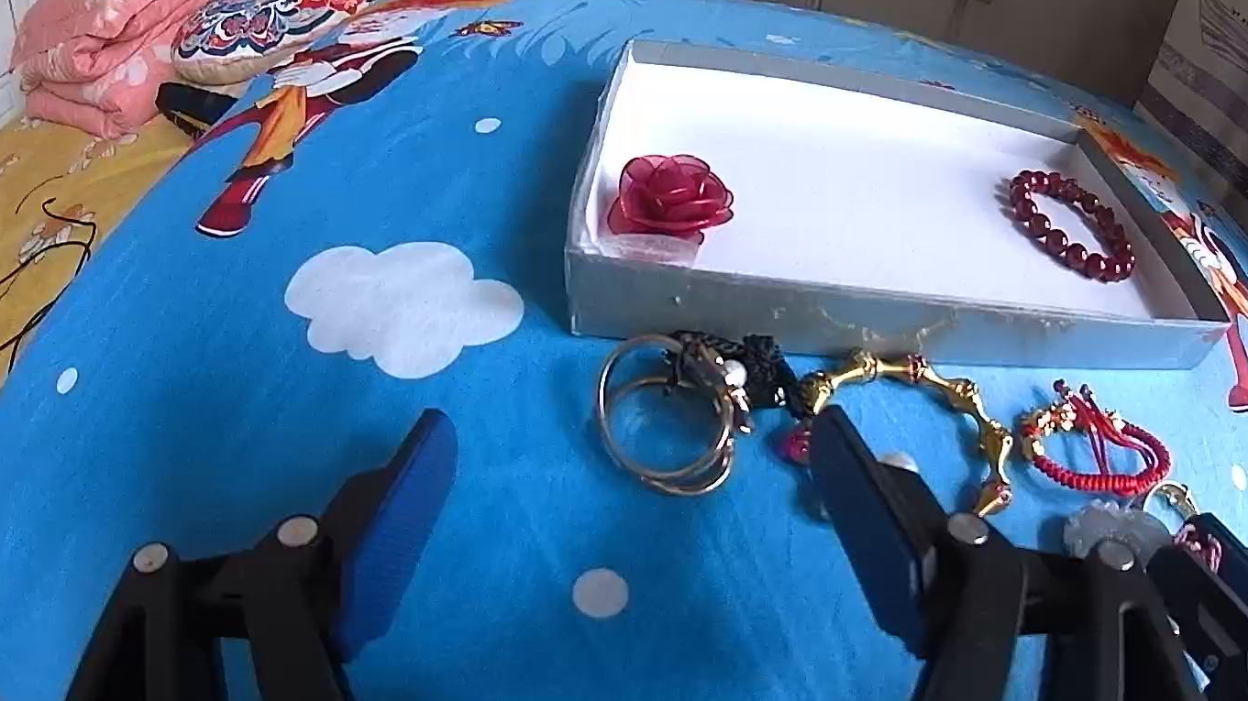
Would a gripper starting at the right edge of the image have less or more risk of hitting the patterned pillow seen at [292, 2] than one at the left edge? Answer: less
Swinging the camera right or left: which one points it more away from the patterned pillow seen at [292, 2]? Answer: right
